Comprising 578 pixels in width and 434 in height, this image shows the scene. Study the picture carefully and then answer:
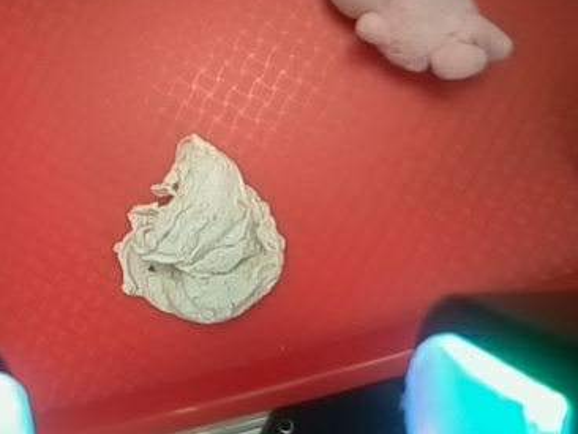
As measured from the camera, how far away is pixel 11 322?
0.241 metres

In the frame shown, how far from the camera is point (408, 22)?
210 mm

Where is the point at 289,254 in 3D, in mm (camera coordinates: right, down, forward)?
(1, 18, 246)

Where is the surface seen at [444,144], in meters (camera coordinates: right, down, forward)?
(0.072, -0.033, 0.247)

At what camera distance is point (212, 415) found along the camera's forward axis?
238mm

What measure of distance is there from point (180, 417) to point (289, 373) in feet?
0.177

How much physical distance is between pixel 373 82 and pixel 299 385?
142mm

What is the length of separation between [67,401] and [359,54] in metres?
0.217

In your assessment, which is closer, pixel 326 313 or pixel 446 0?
pixel 446 0

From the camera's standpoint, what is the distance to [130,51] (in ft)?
0.772

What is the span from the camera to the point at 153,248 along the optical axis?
0.768 ft

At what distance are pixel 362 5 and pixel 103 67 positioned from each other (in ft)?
0.396

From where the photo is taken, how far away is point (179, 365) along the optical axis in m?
0.247

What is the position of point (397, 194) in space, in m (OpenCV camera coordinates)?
(0.050, -0.010, 0.247)

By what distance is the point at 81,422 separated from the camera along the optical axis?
0.789 feet

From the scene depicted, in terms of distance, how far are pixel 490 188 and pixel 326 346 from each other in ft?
0.346

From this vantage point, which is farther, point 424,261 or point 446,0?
point 424,261

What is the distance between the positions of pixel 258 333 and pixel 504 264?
11.9 centimetres

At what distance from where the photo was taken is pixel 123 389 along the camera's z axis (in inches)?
9.70

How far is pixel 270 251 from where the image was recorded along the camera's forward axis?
9.38 inches
